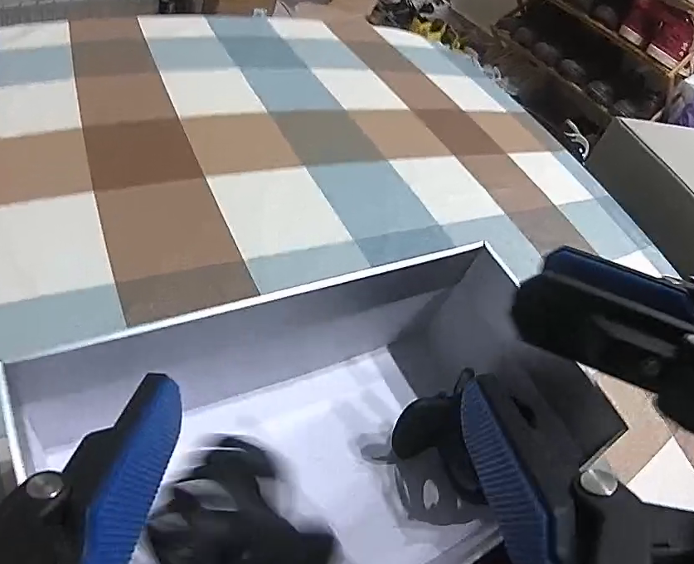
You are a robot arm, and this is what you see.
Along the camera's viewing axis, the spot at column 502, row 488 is 8.7 cm out.
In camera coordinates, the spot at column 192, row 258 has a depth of 23.4 cm.
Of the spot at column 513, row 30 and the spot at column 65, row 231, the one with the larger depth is the spot at column 513, row 30.
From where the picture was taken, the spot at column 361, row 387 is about 21.5 cm away.
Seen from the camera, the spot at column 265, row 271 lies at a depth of 24.3 cm.
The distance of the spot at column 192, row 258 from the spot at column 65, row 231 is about 6.6 cm.
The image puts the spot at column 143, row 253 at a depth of 22.6 cm.
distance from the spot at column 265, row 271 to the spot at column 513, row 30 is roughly 160.6 cm
